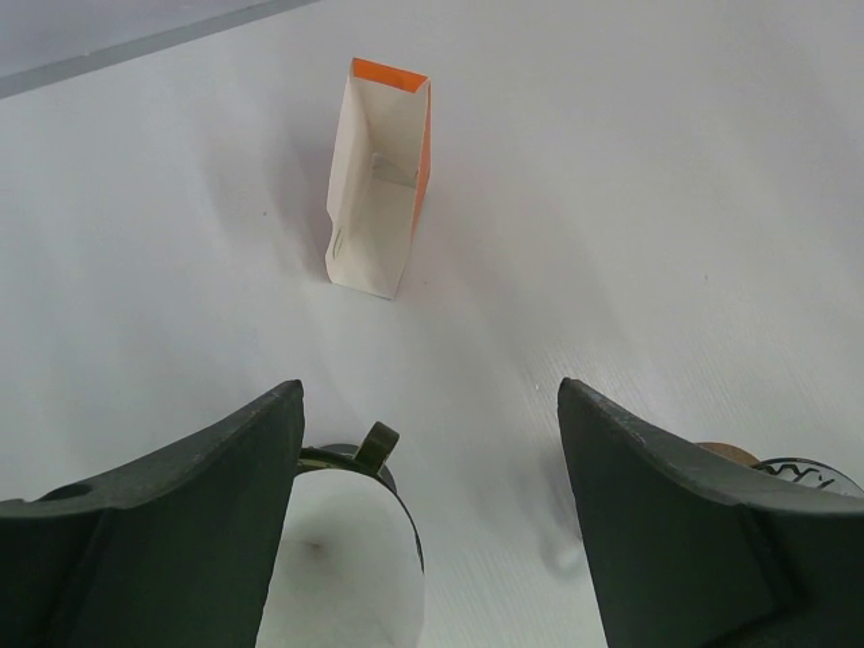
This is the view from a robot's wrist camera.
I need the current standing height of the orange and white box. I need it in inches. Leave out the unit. 5.2
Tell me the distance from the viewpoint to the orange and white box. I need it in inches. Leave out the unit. 18.0
